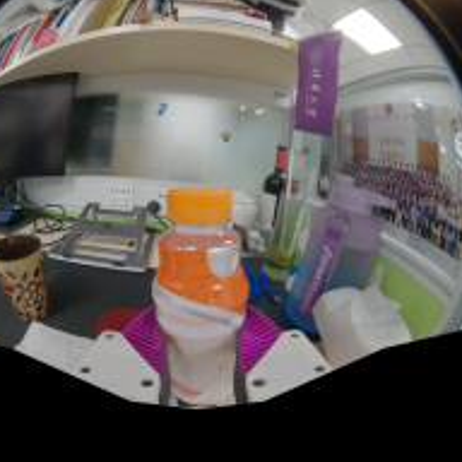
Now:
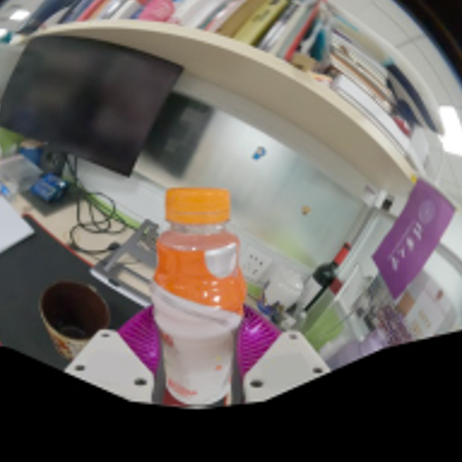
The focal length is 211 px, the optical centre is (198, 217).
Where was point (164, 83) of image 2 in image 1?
[68, 92]
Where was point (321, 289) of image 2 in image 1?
[276, 198]
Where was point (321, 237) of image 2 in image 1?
[255, 155]
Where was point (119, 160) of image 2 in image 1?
[52, 166]
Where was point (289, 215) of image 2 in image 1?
[213, 147]
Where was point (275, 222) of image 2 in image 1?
[203, 159]
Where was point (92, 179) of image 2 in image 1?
[40, 195]
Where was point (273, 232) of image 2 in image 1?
[205, 169]
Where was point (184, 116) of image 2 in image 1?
[92, 110]
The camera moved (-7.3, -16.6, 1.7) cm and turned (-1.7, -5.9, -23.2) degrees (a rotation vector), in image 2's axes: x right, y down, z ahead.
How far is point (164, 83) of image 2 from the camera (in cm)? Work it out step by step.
In image 1: (68, 92)
Lens distortion: too large to triangulate
Estimated depth ≈ 42.6 cm
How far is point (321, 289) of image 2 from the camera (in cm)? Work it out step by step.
In image 1: (276, 198)
Lens distortion: too large to triangulate
Estimated depth ≈ 47.8 cm
